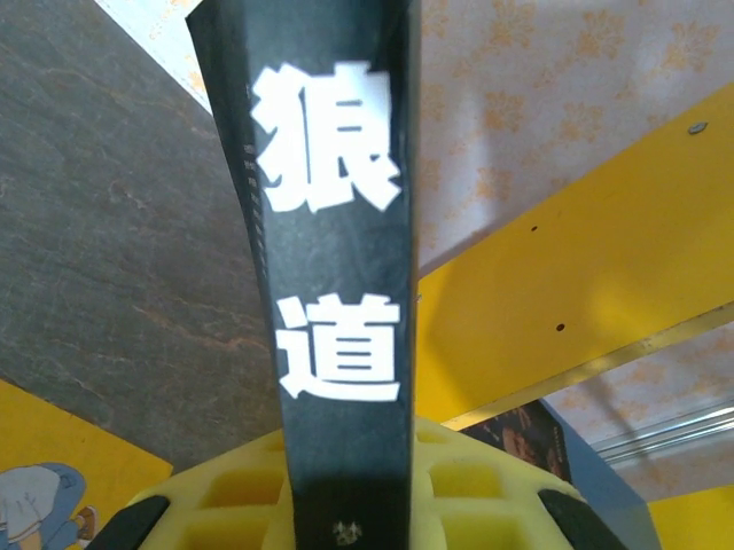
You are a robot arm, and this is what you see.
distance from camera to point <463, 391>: 0.312 m.
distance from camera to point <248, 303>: 0.476 m.
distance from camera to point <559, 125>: 0.541 m.
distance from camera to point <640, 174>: 0.332 m.
